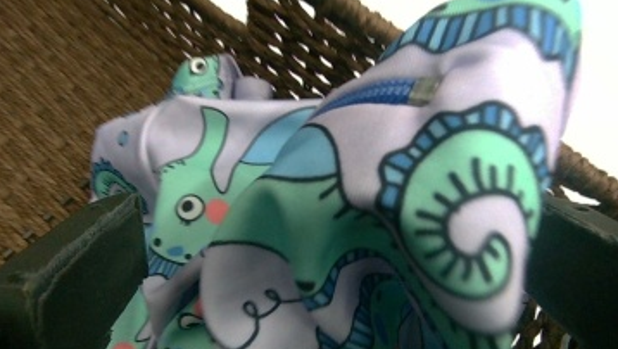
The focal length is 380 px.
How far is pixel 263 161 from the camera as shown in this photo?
0.125 m

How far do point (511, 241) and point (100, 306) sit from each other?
6.9 cm

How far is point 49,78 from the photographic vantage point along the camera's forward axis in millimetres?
219

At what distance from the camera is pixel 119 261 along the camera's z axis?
7.4cm

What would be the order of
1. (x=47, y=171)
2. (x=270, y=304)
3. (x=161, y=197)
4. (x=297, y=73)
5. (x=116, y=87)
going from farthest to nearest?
1. (x=116, y=87)
2. (x=47, y=171)
3. (x=297, y=73)
4. (x=161, y=197)
5. (x=270, y=304)

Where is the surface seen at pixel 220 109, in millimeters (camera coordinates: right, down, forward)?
(-31, -23, 131)

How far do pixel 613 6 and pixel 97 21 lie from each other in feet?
1.312

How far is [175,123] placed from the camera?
13.6 cm

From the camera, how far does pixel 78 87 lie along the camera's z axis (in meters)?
0.220

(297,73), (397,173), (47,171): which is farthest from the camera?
(47,171)

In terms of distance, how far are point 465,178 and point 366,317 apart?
0.131 feet

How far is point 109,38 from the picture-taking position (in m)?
0.235

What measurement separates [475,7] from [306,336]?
63mm

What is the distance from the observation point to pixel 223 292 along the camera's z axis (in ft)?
0.224

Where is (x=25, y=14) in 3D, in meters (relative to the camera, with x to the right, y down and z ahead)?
(-0.181, -0.102, 0.232)

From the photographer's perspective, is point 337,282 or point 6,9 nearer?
point 337,282

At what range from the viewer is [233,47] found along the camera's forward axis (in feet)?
0.601

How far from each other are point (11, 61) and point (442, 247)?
0.903 feet

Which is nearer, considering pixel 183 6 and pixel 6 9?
pixel 183 6

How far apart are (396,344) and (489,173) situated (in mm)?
45

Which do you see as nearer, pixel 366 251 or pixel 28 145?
pixel 366 251

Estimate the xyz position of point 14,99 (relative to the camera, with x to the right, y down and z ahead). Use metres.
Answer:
(-0.172, -0.044, 0.212)

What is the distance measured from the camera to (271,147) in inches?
4.94
